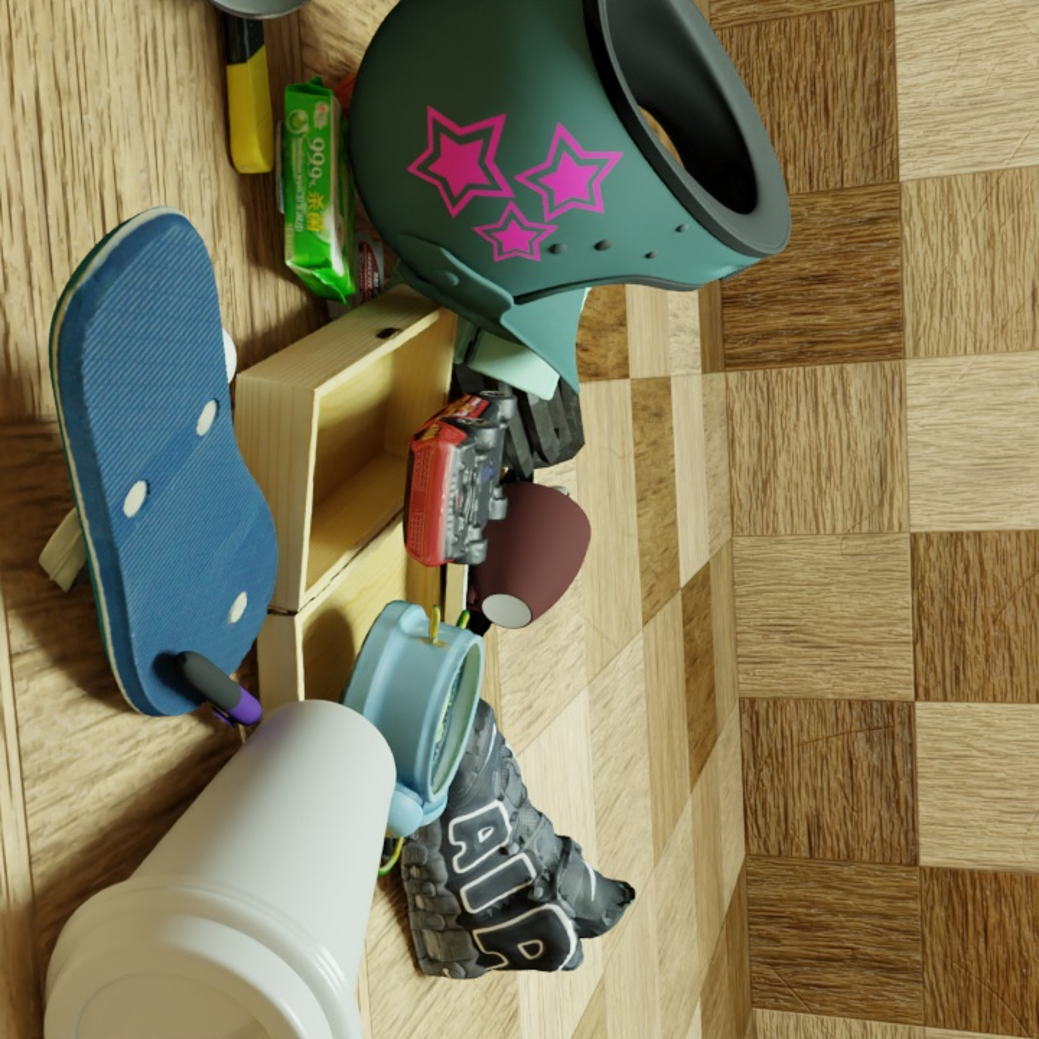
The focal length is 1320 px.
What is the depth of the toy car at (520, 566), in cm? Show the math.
Edge pixels: (541, 484), (483, 634)
Actual size across the line of sight ≈ 13.4 cm
Size in pixels = √((541 − 483)² + (634 − 484)²) = 161 px
Distance from the camera = focal length × actual size ÷ size in pixels = 1320 × 13.4 ÷ 161 = 109.9 cm
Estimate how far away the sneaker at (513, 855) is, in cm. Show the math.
Edge pixels: (477, 705), (632, 901)
Actual size across the line of sight ≈ 16.9 cm
Size in pixels = √((632 − 477)² + (901 − 705)²) = 250 px
Distance from the camera = focal length × actual size ÷ size in pixels = 1320 × 16.9 ÷ 250 = 89.2 cm
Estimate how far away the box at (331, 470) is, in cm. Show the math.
Edge pixels: (340, 317), (340, 699)
Actual size across the line of sight ≈ 22.8 cm
Size in pixels = 699 − 317 = 382 px
Distance from the camera = focal length × actual size ÷ size in pixels = 1320 × 22.8 ÷ 382 = 78.8 cm
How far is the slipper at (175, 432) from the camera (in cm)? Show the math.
Edge pixels: (92, 249), (201, 705)
Actual size across the line of sight ≈ 19.7 cm
Size in pixels = √((201 − 92)² + (705 − 249)²) = 469 px
Distance from the camera = focal length × actual size ÷ size in pixels = 1320 × 19.7 ÷ 469 = 55.4 cm
